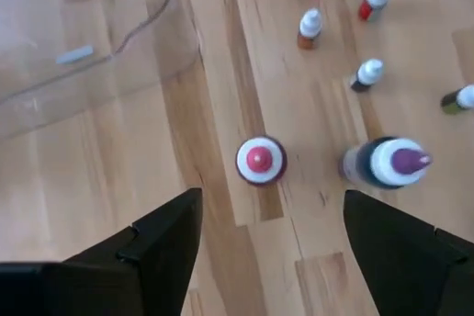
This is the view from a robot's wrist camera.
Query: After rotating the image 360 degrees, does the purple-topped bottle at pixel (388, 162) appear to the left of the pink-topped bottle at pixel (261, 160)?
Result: No
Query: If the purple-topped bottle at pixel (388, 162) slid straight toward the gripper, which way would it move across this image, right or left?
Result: Left
